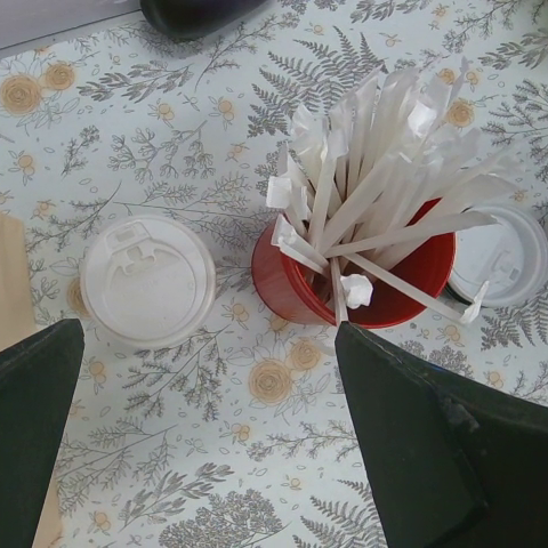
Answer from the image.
**With the photo rotated by two full turns, is the white lid at x=147, y=276 to the left or right of the red cup at x=303, y=301?**
Left.

**If the red cup at x=303, y=301 stays put and the white lid at x=147, y=276 is nudged sideways toward it, is the white lid at x=147, y=276 nudged right or left?**
Right.

